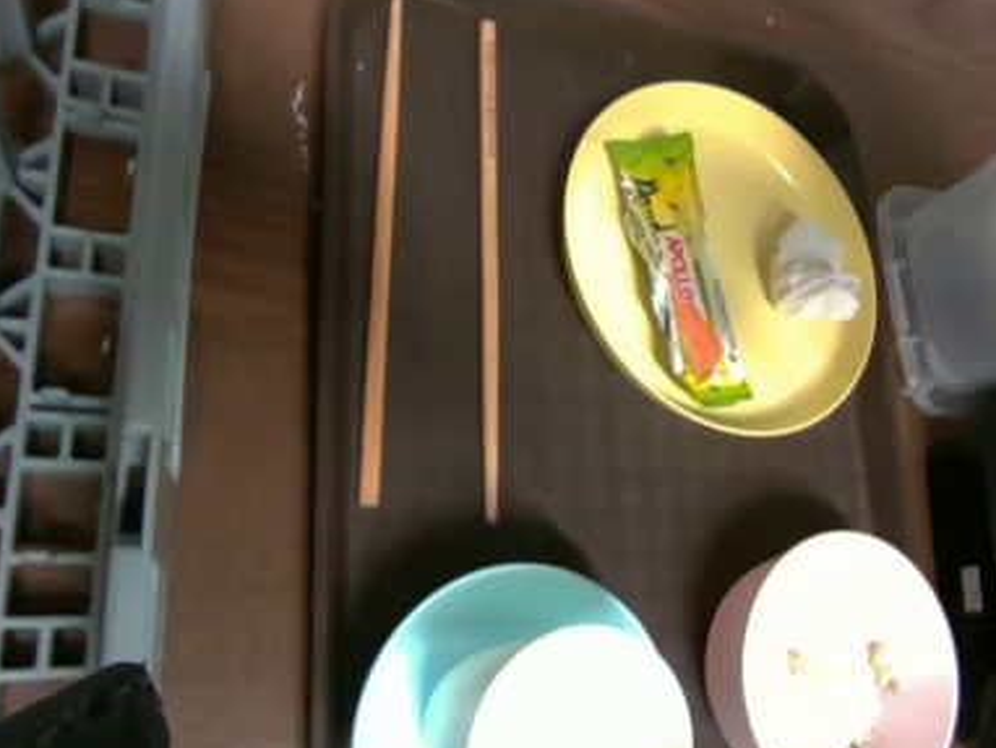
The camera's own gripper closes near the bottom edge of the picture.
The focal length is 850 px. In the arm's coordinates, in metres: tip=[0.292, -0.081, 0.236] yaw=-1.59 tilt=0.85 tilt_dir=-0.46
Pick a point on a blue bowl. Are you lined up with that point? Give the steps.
Blue bowl: pixel (514, 600)
Spot straight below the gripper: (264, 679)
Offset right in the picture ≈ 0.076 m
Offset up in the picture ≈ 0.028 m
Picture right, in the arm's axes = (cos(yaw), sin(yaw)) = (cos(-1.59), sin(-1.59)) = (-0.019, -1.000)
Picture up, in the arm's axes = (-sin(yaw), cos(yaw)) = (1.000, -0.019)
Move = offset right * picture right + offset up * picture up = 0.076 * (-0.019, -1.000) + 0.028 * (1.000, -0.019) = (0.027, -0.077) m
Target = tip + move = (0.292, -0.081) + (0.027, -0.077) = (0.319, -0.158) m
Distance to move = sqrt(0.027^2 + (-0.077)^2) = 0.082 m
Lined up (within 0.02 m)? 0.082 >= 0.02, so no
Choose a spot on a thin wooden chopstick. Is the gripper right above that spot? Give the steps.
Thin wooden chopstick: pixel (392, 53)
Spot straight below the gripper: (264, 679)
Offset right in the picture ≈ 0.025 m
Offset up in the picture ≈ 0.270 m
Picture right, in the arm's axes = (cos(yaw), sin(yaw)) = (cos(-1.59), sin(-1.59)) = (-0.019, -1.000)
Picture up, in the arm's axes = (-sin(yaw), cos(yaw)) = (1.000, -0.019)
Move = offset right * picture right + offset up * picture up = 0.025 * (-0.019, -1.000) + 0.270 * (1.000, -0.019) = (0.270, -0.030) m
Target = tip + move = (0.292, -0.081) + (0.270, -0.030) = (0.562, -0.111) m
Distance to move = sqrt(0.270^2 + (-0.030)^2) = 0.272 m
Lined up (within 0.02 m)? 0.272 >= 0.02, so no
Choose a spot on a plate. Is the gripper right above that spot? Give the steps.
Plate: pixel (770, 183)
Spot straight below the gripper: (264, 679)
Offset right in the picture ≈ 0.234 m
Offset up in the picture ≈ 0.259 m
Picture right, in the arm's axes = (cos(yaw), sin(yaw)) = (cos(-1.59), sin(-1.59)) = (-0.019, -1.000)
Picture up, in the arm's axes = (-sin(yaw), cos(yaw)) = (1.000, -0.019)
Move = offset right * picture right + offset up * picture up = 0.234 * (-0.019, -1.000) + 0.259 * (1.000, -0.019) = (0.255, -0.239) m
Target = tip + move = (0.292, -0.081) + (0.255, -0.239) = (0.547, -0.320) m
Distance to move = sqrt(0.255^2 + (-0.239)^2) = 0.349 m
Lined up (within 0.02 m)? 0.349 >= 0.02, so no
